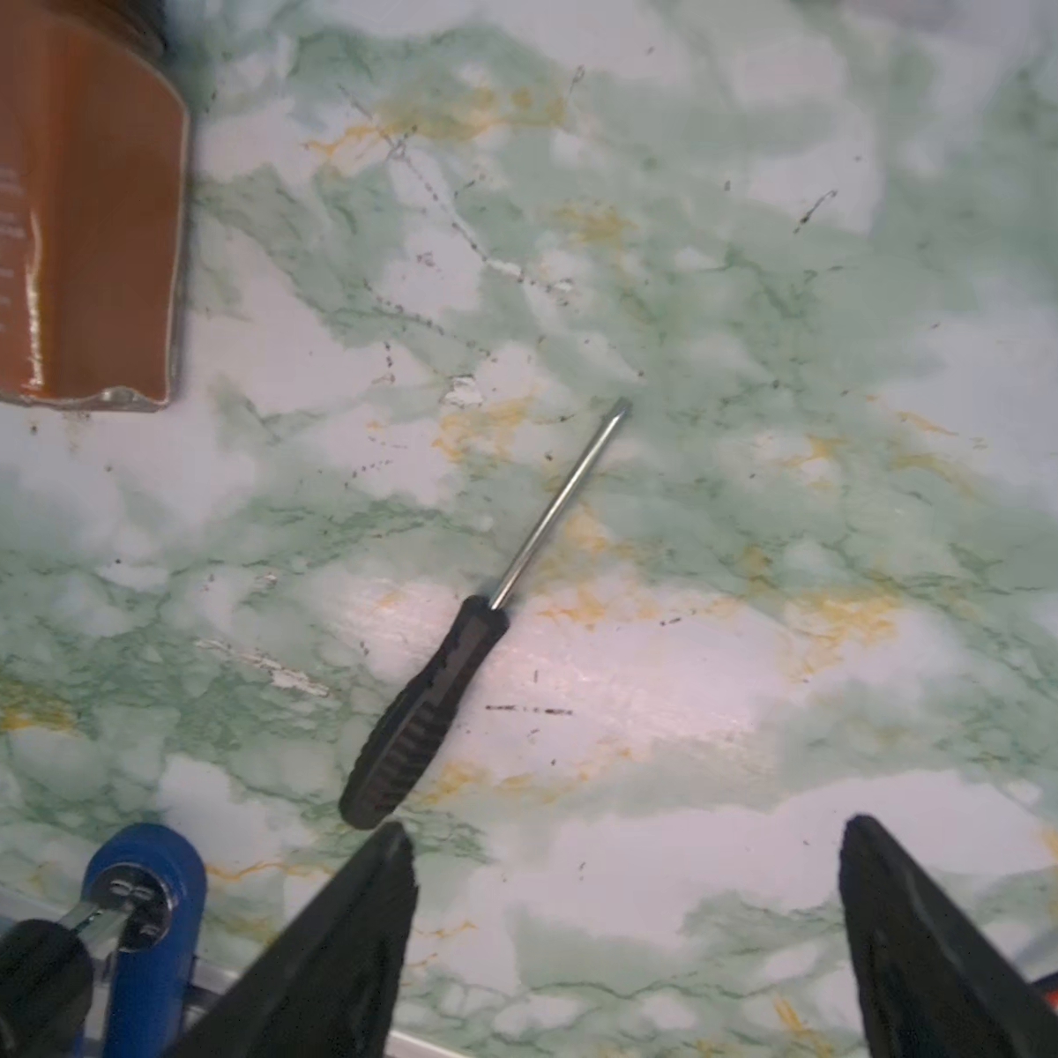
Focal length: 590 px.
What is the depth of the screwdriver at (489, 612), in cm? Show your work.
Physical size ≈ 14.9 cm
Edges: (350, 823), (629, 404)
Size in the image = √((629 - 350)² + (823 - 404)²) = 503 px
Distance = focal length · physical size / size in the image = 590 · 14.9 / 503 = 17.5 cm
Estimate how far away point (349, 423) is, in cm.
18.2
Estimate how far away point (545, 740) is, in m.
0.192
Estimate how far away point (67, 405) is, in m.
0.149
